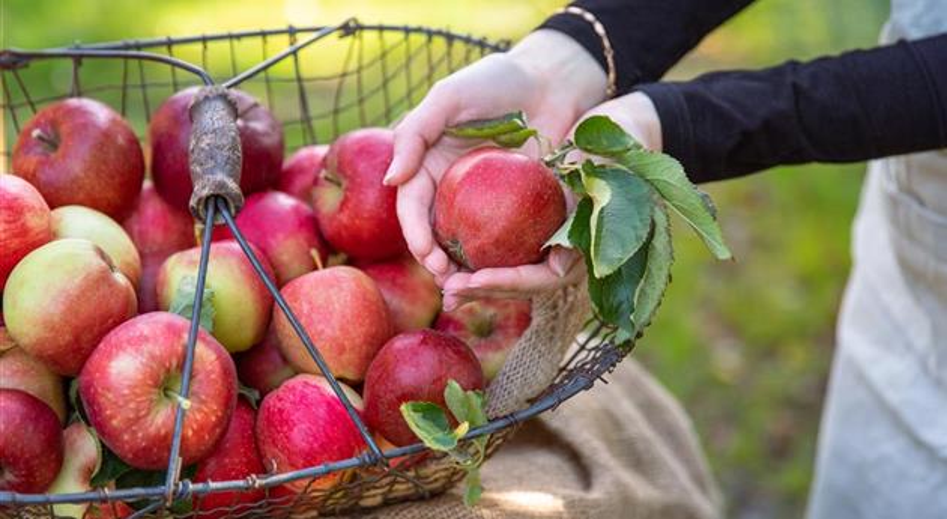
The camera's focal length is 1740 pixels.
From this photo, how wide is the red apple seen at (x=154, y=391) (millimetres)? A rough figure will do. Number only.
78
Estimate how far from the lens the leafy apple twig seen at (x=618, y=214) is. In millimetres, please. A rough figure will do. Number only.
885
